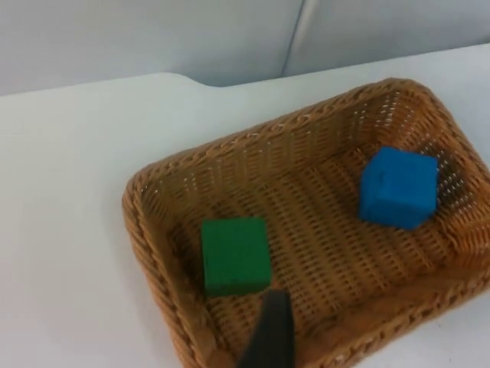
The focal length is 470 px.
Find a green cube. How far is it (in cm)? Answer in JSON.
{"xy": [235, 248], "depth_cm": 34.7}
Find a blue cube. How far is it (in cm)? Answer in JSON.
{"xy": [399, 182], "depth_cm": 38.9}
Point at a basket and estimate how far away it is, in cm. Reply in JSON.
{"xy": [363, 281], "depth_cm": 40.4}
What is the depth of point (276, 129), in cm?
39.5
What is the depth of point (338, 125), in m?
0.429
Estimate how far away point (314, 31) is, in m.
0.492
